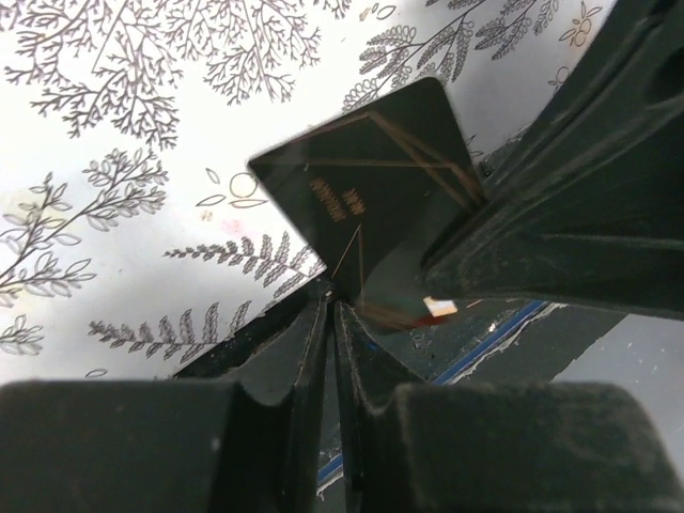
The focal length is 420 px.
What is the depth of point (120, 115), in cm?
9.8
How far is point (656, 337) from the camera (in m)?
0.25
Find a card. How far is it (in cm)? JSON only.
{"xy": [371, 186], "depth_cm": 12.4}
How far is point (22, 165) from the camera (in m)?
0.09
